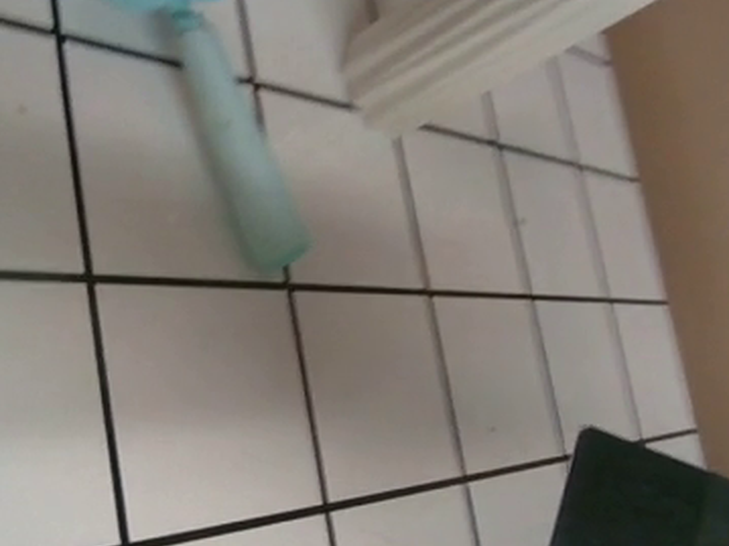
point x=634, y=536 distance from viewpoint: 16 centimeters.
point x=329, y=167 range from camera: 41 centimeters.
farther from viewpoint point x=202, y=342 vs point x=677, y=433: Point x=677, y=433.
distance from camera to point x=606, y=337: 57 centimeters.
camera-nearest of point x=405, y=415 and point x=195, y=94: Point x=195, y=94.
